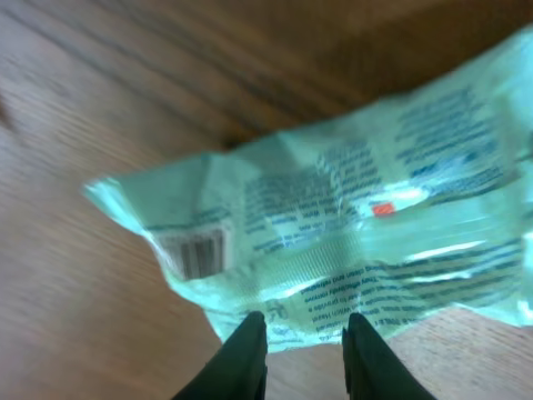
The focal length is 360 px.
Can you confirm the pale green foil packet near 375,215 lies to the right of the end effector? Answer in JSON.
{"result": true}
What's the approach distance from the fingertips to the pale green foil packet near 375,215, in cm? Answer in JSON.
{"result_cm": 2.7}
